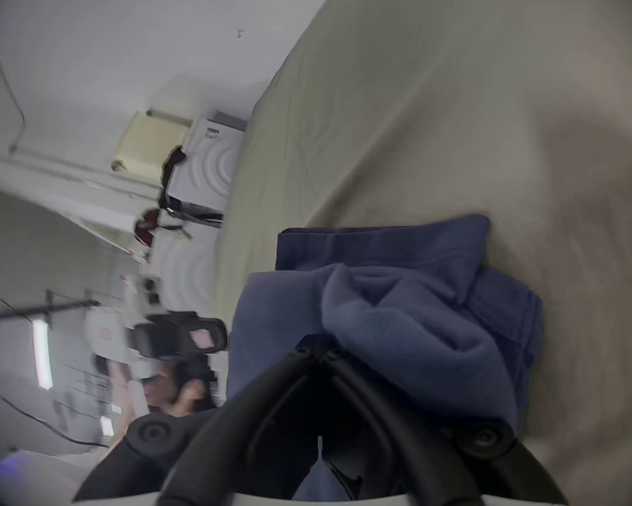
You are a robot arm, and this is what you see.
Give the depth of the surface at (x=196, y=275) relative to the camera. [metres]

about 1.113 m

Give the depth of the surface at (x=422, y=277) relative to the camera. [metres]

about 0.093 m

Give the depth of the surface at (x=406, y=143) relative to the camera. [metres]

about 0.109 m

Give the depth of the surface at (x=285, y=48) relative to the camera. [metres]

about 0.846 m

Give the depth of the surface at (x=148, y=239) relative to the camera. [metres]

about 1.036 m

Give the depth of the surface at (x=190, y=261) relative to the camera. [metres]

about 1.109 m

